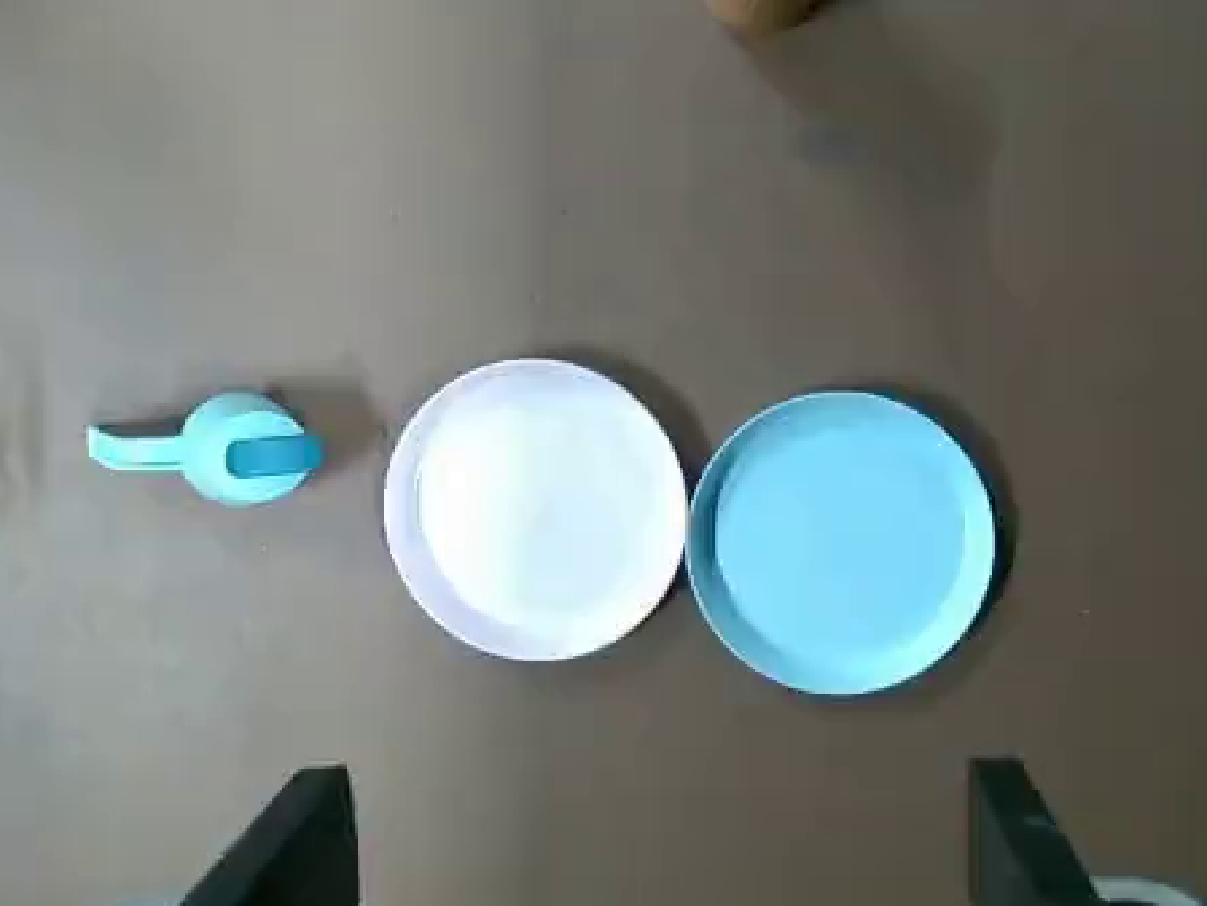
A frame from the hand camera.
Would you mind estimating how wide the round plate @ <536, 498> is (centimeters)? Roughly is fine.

18

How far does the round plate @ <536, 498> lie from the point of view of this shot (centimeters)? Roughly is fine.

64

